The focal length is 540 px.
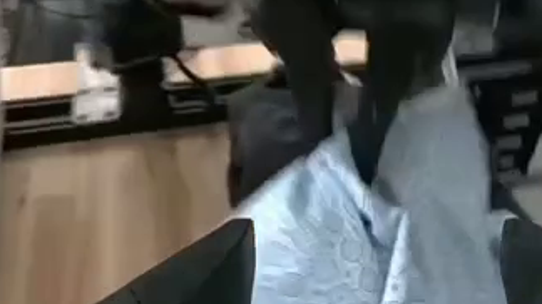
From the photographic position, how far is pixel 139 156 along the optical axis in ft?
2.127

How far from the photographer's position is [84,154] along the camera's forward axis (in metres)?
0.652

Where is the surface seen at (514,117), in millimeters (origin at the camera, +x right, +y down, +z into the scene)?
(375, -53, 795)

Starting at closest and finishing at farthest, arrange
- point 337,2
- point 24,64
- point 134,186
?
1. point 337,2
2. point 134,186
3. point 24,64

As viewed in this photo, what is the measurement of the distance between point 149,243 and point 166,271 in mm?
484

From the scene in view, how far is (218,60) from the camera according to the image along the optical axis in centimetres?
78.6

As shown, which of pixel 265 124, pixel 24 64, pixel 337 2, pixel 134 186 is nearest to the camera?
pixel 337 2

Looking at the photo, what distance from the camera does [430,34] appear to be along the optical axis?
0.183m

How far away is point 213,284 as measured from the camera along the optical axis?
0.080 metres

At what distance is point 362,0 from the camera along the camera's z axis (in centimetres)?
18.3

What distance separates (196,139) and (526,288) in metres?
0.598

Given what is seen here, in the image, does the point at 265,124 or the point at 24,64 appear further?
the point at 24,64

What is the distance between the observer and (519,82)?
2.485 feet

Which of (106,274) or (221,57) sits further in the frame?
(221,57)

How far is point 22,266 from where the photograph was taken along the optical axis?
20.87 inches

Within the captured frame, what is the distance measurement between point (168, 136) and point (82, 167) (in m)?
0.103

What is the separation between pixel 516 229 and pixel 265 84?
597mm

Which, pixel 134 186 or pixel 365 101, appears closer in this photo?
pixel 365 101

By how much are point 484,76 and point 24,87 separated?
2.025 ft

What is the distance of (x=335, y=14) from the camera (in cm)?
18.9

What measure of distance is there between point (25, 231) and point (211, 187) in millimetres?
185

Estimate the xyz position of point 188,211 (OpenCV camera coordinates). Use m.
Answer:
(-0.084, 0.062, 0.581)

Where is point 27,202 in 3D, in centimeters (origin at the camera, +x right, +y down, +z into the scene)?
(-25.0, 5.3, 59.4)
